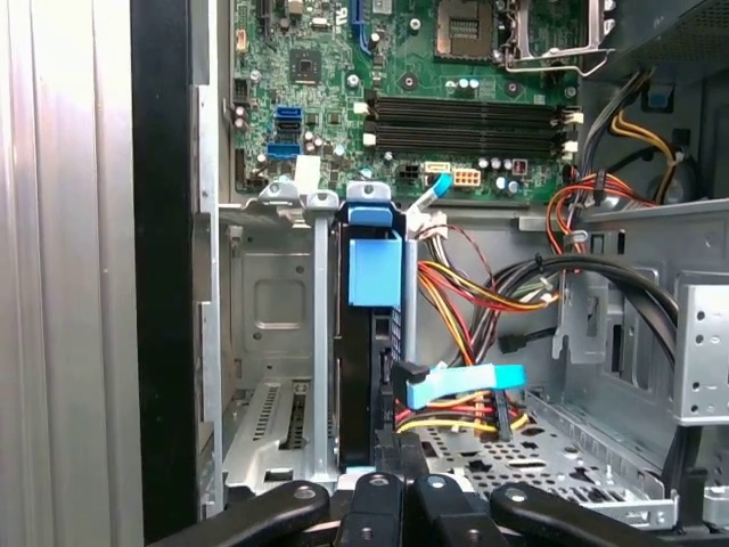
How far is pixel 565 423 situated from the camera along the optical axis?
0.284m

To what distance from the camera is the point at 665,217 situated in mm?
243

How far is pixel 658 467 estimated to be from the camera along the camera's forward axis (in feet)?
0.790

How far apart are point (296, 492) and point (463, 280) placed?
0.620ft

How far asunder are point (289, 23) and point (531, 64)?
0.172 meters

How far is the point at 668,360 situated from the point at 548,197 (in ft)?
0.461

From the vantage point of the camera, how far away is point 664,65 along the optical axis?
309 mm

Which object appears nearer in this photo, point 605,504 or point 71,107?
point 605,504

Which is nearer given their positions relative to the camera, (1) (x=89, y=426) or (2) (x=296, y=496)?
(2) (x=296, y=496)

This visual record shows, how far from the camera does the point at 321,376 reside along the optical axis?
0.601 feet

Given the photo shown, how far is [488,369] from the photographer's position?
160mm

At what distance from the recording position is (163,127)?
0.152 meters

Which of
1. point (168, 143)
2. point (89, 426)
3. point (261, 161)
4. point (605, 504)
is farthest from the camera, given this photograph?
point (89, 426)

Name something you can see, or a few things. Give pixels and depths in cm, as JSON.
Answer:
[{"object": "disk", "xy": [373, 286], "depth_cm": 17.9}, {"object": "blue ribbon connector", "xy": [467, 386], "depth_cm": 15.6}]

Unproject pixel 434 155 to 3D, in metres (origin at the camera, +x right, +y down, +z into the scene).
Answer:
(0.050, -0.088, 0.320)

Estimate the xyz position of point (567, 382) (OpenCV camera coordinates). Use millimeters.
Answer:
(157, 79, 345)

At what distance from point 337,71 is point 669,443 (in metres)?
0.305

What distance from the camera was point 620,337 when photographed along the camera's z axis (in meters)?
0.348
